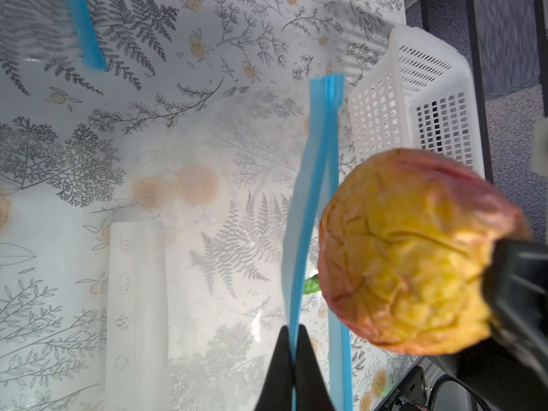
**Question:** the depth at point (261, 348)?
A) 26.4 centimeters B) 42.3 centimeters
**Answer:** A

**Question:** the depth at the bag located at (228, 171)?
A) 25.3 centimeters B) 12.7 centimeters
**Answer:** A

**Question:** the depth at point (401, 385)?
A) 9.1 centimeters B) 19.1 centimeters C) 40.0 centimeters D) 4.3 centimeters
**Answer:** C

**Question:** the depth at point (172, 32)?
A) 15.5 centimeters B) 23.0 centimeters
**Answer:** B

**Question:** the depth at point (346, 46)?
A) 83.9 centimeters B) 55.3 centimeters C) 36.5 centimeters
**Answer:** C

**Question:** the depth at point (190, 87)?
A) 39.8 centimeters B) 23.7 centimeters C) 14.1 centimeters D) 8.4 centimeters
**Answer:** B

